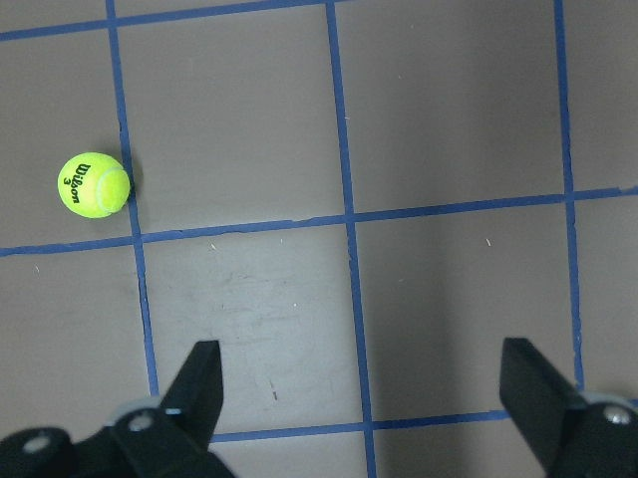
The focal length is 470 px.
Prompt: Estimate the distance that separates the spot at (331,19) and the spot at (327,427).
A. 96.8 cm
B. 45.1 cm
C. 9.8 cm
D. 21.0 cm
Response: B

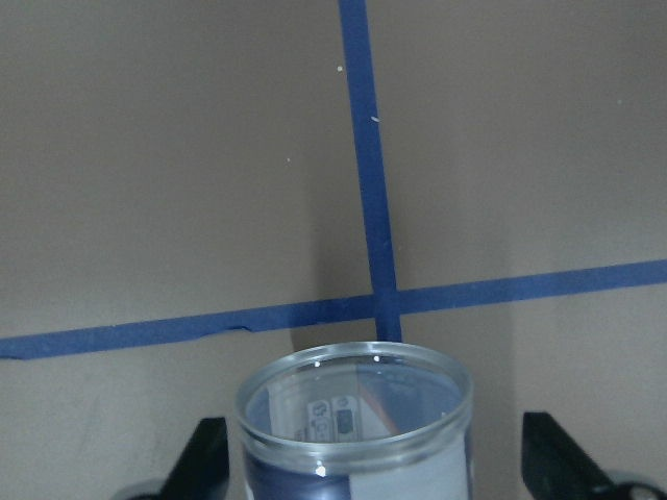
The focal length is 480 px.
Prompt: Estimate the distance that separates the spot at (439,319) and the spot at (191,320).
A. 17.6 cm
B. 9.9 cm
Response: B

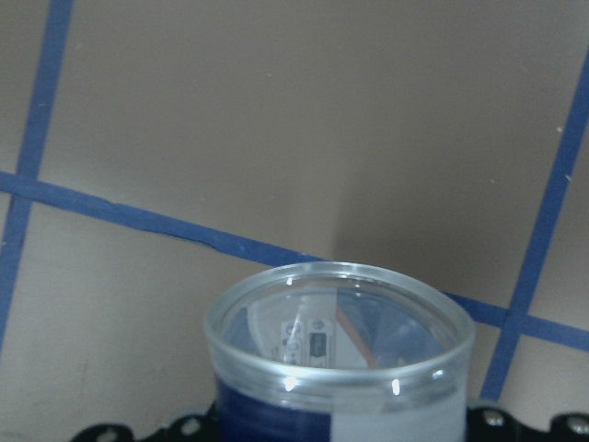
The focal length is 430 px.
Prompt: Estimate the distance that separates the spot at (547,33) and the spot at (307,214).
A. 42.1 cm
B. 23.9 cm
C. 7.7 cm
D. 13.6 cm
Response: D

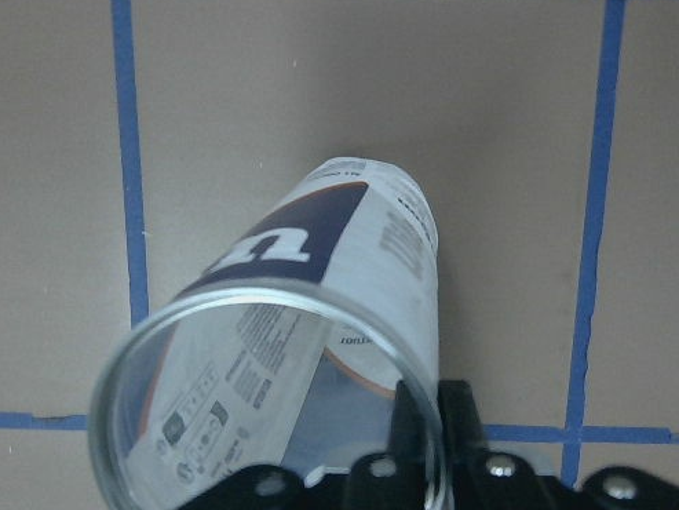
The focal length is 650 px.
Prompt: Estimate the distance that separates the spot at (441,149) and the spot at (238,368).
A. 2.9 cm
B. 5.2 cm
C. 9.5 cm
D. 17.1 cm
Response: D

